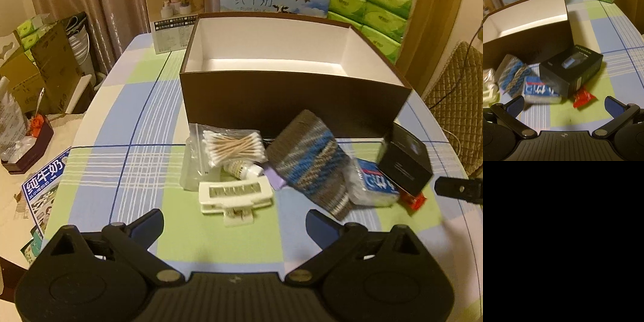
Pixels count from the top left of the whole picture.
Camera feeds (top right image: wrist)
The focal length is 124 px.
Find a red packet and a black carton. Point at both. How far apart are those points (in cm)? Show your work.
Red packet: at (582, 96), depth ≈ 24.0 cm
Black carton: at (571, 68), depth ≈ 23.2 cm
Gap across the image ≈ 6.0 cm
Depth gap = 24.0 − 23.2 = 0.8 cm
Straight-line distance = √(gap across the image² + depth gap²) = √(6.0² + 0.8²) = 6.1 cm
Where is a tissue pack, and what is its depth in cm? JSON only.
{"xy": [540, 91], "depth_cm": 25.0}
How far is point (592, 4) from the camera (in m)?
0.51
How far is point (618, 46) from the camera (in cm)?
33.1
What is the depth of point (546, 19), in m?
0.49
